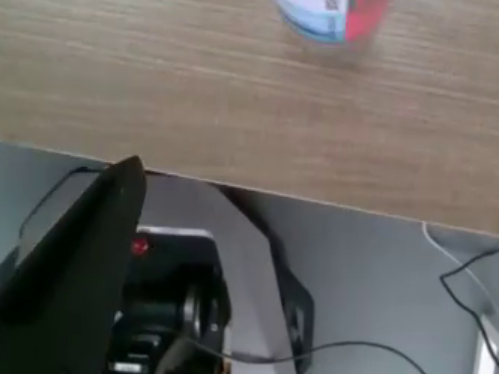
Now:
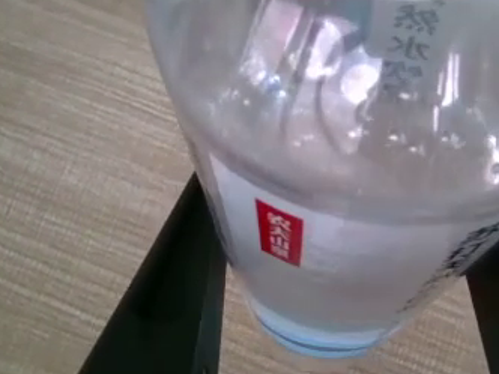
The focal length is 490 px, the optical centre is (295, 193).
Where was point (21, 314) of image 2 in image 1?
[48, 59]
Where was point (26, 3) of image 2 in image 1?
out of view
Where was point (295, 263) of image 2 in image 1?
moved
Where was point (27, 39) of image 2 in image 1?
out of view
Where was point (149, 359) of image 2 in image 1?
on the gripper
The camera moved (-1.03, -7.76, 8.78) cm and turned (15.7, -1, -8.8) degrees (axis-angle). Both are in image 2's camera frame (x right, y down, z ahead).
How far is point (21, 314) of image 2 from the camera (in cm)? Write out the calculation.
Match in image 1: (48, 59)
Lens distortion: small
Without the rotation = (48, 59) rotated by (-15.7, 1, 8.8) degrees = (81, 163)
Parallax in y = 163 - 314 = -151 px
Pixels from centre = 163 - 193 = -30 px
Depth = (focal length · move down - pixels from centre · move ahead) / parallax = (490 · (-7.76) - (-30) · 8.78) / (-151) = (-3802.4 - (-263.4)) / (-151) = -3539 / (-151) = 23.4 cm
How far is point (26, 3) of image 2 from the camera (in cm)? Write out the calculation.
Match in image 1: out of view, so can't triangulate
Estimated depth ≈ 26.0 cm
